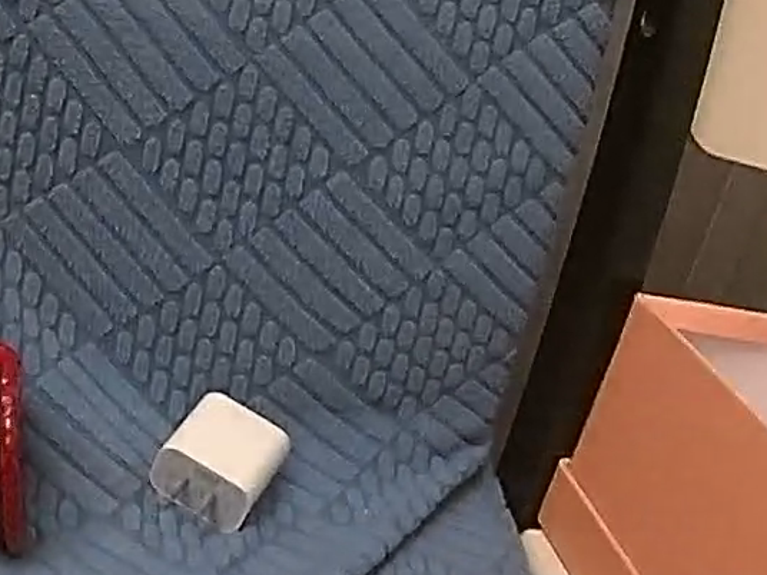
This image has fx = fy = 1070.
As seen in the frame, should the white plug charger @ [215, 469] be carried up or down to reach the blue quilted seat cover @ [228, 85]?
(A) down
(B) up
Answer:
B
Is a finger opening of 8 centimetres wide enough for the white plug charger @ [215, 469]?
(A) No
(B) Yes
Answer:
B
